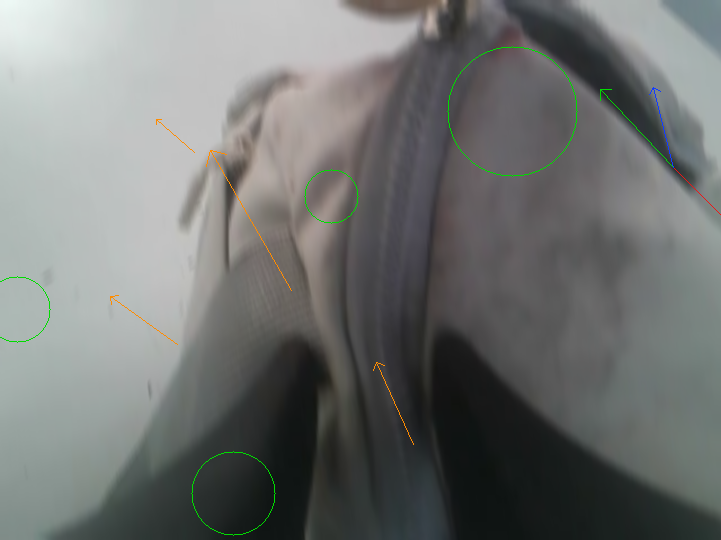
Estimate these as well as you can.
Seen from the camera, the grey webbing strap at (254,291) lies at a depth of 5 inches.
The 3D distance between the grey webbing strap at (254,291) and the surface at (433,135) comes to 2 inches.
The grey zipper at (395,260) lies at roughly 4 inches from the camera.
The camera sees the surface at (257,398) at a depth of 4 inches.
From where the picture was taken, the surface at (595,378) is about 5 inches away.
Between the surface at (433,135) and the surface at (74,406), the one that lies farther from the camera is the surface at (74,406).
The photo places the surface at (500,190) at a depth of 4 inches.
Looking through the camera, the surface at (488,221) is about 4 inches away.
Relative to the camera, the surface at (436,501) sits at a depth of 4 inches.
